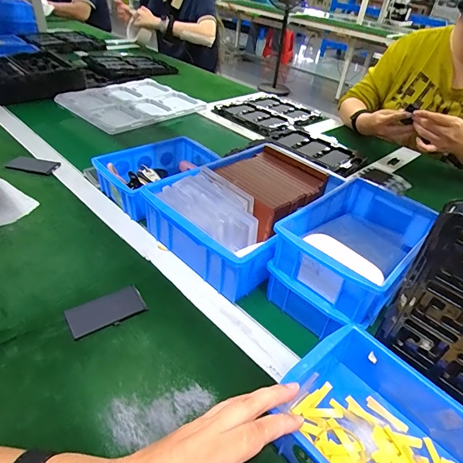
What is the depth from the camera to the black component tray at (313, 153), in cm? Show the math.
Edges: (282, 132), (359, 169)
Actual span across the line of sight ≈ 20.2 cm
Apparent span = √((359 - 282)² + (169 - 132)²) = 85 px
Focal length ≈ 340 px
Depth = focal length · actual span / apparent span = 340 · 20.2 / 85 = 80.8 cm
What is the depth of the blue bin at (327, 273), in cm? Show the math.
Edges: (276, 224), (395, 291)
Actual span across the line of sight ≈ 17.2 cm
Apparent span = √((395 - 276)² + (291 - 224)²) = 137 px
Depth = focal length · actual span / apparent span = 340 · 17.2 / 137 = 42.7 cm
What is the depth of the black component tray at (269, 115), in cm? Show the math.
Edges: (212, 109), (325, 118)
Actual span across the line of sight ≈ 33.1 cm
Apparent span = √((325 - 212)² + (118 - 109)²) = 113 px
Depth = focal length · actual span / apparent span = 340 · 33.1 / 113 = 99.6 cm
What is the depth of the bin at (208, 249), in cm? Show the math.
Edges: (233, 154), (233, 303)
Actual span across the line of sight ≈ 23.6 cm
Apparent span = 303 - 154 = 149 px
Depth = focal length · actual span / apparent span = 340 · 23.6 / 149 = 53.9 cm
